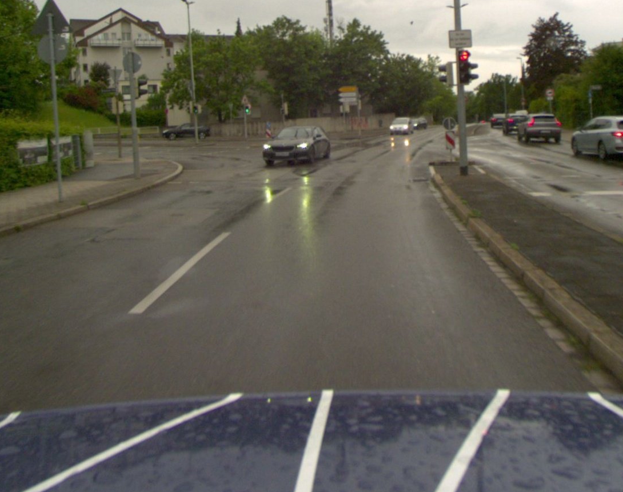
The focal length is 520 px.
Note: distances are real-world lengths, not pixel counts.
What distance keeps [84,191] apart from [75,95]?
65632 mm

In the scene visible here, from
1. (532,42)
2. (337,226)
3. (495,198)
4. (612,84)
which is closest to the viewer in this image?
(337,226)

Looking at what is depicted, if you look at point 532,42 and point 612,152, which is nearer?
point 612,152

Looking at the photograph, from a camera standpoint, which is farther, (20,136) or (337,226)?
(20,136)

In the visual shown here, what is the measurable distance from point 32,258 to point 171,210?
361 cm

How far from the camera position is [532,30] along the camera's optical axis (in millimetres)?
70684

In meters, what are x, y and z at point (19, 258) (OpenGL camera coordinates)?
(-3.87, -0.11, -7.25)

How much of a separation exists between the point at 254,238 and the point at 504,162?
1296cm

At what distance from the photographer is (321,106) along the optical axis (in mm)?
62647

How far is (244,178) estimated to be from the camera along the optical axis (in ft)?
54.4

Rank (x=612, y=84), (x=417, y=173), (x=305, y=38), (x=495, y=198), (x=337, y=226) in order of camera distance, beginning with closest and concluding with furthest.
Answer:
(x=337, y=226)
(x=495, y=198)
(x=417, y=173)
(x=612, y=84)
(x=305, y=38)

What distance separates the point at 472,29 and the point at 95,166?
1511cm

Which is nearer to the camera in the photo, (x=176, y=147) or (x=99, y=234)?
(x=99, y=234)

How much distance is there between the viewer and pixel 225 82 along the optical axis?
52727 millimetres

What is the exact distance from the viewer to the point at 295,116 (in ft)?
193

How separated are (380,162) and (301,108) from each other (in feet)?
132

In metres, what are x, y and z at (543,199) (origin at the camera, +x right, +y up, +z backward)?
(4.73, 0.95, -10.50)

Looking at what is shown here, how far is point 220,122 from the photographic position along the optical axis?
176ft

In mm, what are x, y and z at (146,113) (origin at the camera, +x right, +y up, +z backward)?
(-23847, 19077, -73683)

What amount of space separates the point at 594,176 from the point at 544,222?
7399mm

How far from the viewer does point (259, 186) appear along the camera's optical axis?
14107mm

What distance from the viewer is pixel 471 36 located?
38.8ft

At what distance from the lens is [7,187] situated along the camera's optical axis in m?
12.8
